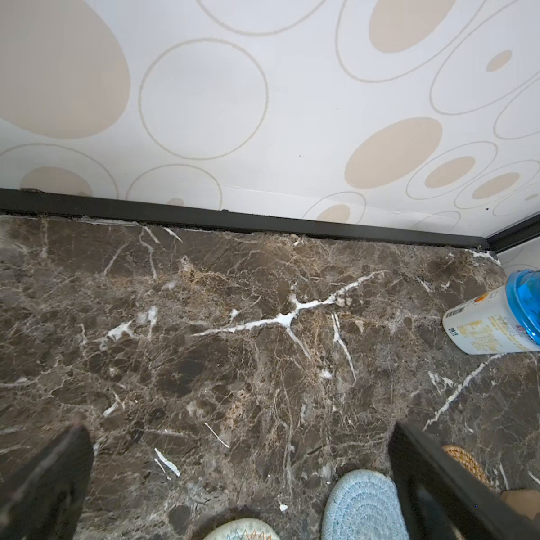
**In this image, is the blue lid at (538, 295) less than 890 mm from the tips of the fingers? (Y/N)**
Y

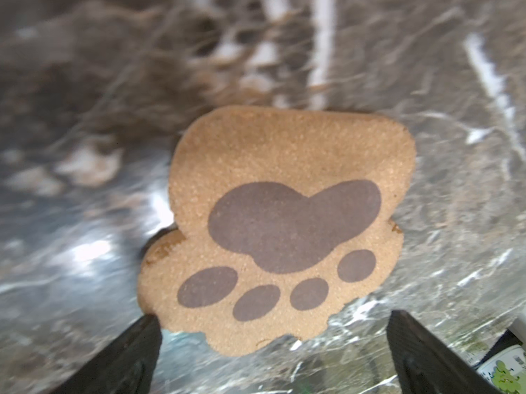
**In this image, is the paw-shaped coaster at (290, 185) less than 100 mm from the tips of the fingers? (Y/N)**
Y

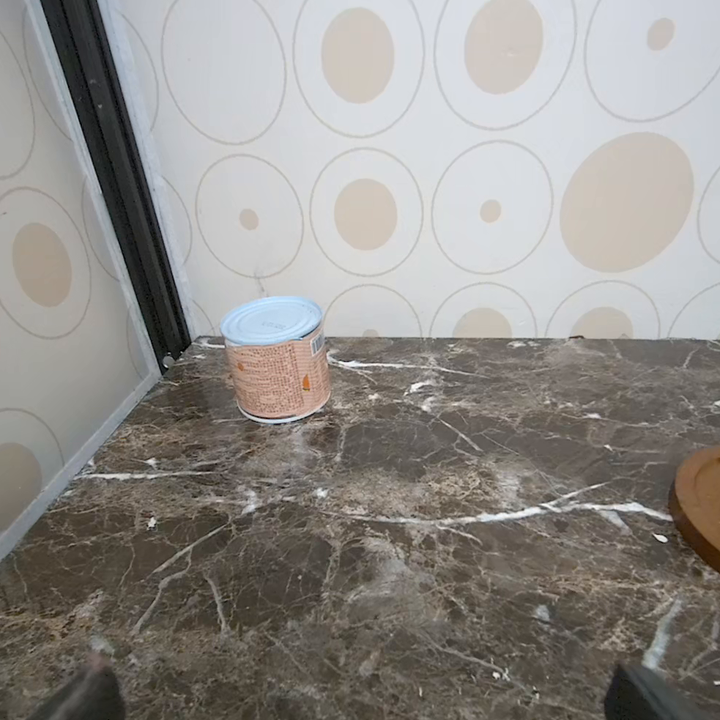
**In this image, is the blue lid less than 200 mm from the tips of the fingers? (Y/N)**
N

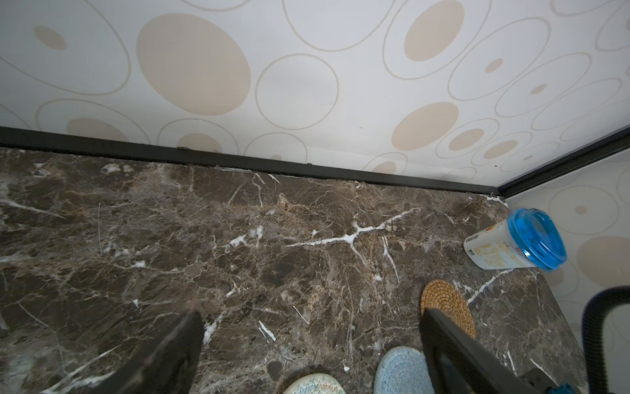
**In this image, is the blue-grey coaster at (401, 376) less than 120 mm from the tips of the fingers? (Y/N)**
N

